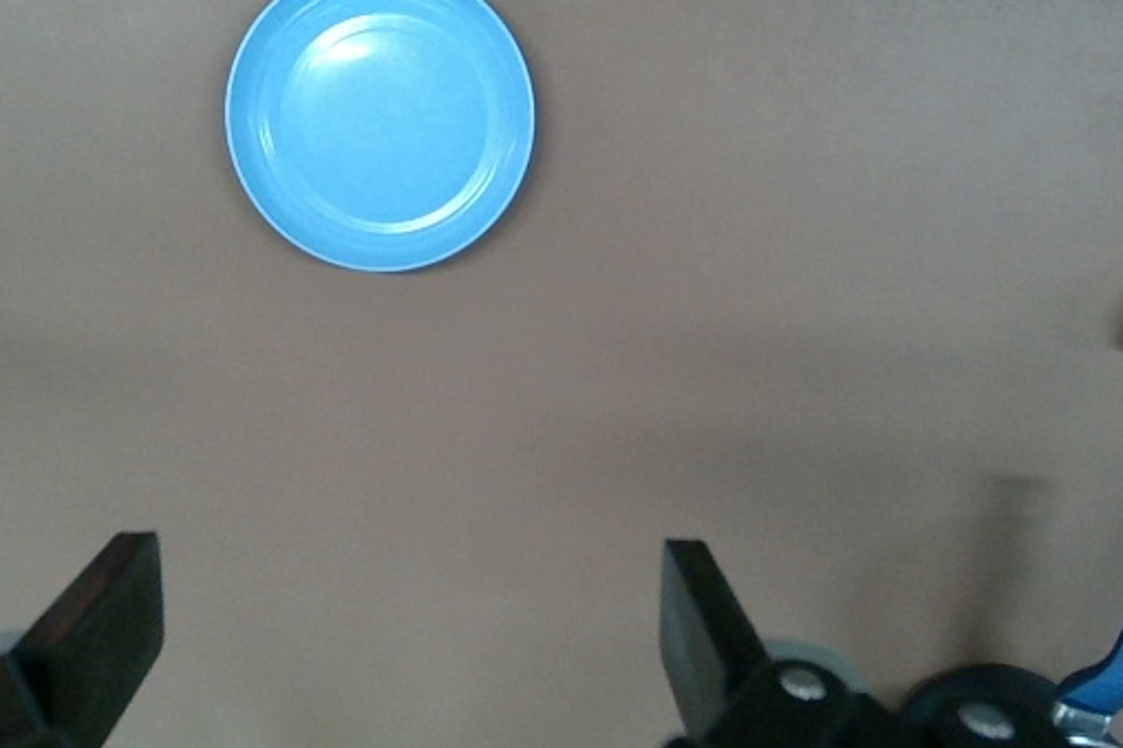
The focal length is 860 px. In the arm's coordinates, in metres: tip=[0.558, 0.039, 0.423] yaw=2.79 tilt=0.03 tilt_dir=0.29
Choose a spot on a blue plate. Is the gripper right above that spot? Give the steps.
Blue plate: pixel (378, 102)
Where the gripper would land: (468, 253)
Error right in the image ≈ -0.057 m
Error up in the image ≈ 0.101 m
Image right, in the arm's axes = (cos(yaw), sin(yaw)) = (cos(2.79), sin(2.79)) = (-0.939, 0.344)
Image up, in the arm's axes = (-sin(yaw), cos(yaw)) = (-0.344, -0.939)
Move = error right × image right + error up × image up = -0.057 × (-0.939, 0.344) + 0.101 × (-0.344, -0.939) = (0.019, -0.114) m
New position = tip + move = (0.558, 0.039) + (0.019, -0.114) = (0.577, -0.075) m
Distance to move = √(0.019² + (-0.114)²) = 0.116 m
Lined up (within 0.02 m)? 0.116 ≥ 0.02, so no
